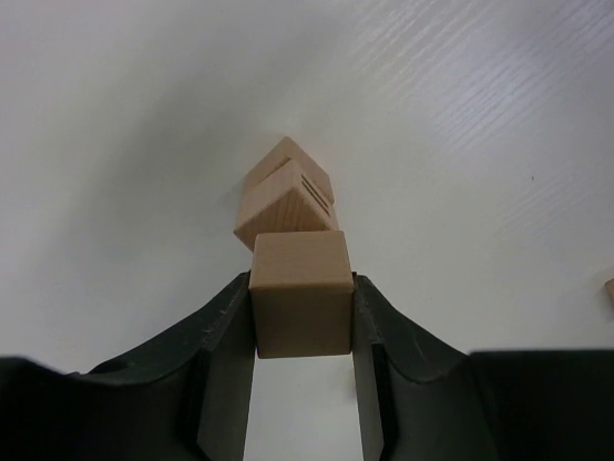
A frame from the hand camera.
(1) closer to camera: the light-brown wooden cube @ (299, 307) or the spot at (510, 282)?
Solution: light-brown wooden cube @ (299, 307)
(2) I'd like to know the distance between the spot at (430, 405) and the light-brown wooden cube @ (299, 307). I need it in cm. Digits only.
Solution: 8.4
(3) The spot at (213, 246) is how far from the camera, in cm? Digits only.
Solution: 23.1
